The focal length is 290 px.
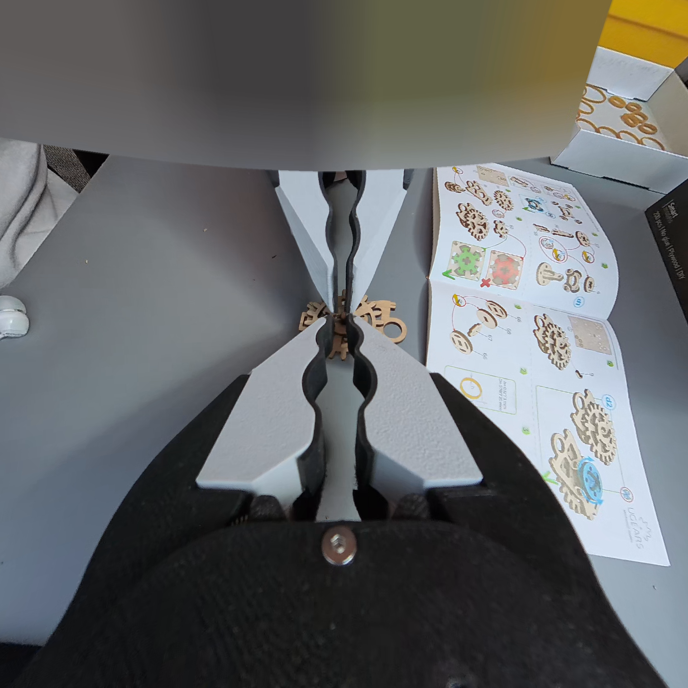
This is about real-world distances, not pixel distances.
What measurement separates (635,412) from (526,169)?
234mm

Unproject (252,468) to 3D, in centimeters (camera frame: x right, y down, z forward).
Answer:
(-2.1, 2.9, 6.7)

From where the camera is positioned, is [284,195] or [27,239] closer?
[284,195]

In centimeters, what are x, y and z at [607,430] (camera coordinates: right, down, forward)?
(16.7, 5.5, 18.3)

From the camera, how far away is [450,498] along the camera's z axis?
6.1 centimetres

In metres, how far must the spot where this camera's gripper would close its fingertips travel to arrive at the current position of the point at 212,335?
0.077

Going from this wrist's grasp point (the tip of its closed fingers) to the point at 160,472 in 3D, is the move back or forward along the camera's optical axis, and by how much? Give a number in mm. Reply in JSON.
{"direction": "back", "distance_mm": 87}

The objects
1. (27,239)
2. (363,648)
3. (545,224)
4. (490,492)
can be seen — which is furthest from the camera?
(545,224)

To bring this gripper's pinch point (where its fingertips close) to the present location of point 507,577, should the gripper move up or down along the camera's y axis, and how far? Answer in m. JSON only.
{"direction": "down", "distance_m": 0.051}

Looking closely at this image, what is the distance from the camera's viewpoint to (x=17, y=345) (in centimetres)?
14.9

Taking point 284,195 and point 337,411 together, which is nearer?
point 284,195

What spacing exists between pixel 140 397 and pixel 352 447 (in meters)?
0.113

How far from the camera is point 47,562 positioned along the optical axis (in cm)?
11.9

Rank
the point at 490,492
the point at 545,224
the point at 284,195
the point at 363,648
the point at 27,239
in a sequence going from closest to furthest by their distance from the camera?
the point at 363,648 → the point at 490,492 → the point at 284,195 → the point at 27,239 → the point at 545,224

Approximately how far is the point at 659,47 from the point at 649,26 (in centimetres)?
3.4

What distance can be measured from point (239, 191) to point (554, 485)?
28.0cm

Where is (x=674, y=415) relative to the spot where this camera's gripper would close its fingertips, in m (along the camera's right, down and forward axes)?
(0.226, 0.062, 0.043)

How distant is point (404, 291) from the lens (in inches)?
7.96

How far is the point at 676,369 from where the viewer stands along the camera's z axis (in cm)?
21.2

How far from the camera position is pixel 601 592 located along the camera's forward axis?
4.8 centimetres

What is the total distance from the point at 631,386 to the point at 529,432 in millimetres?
93

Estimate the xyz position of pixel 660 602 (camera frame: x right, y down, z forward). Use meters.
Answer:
(0.164, 0.134, 0.149)

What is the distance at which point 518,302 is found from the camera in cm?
21.0

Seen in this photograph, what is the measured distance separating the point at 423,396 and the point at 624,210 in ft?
1.133

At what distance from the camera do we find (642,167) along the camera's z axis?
11.05 inches

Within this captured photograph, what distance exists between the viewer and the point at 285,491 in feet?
0.228

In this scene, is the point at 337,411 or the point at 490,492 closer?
the point at 490,492
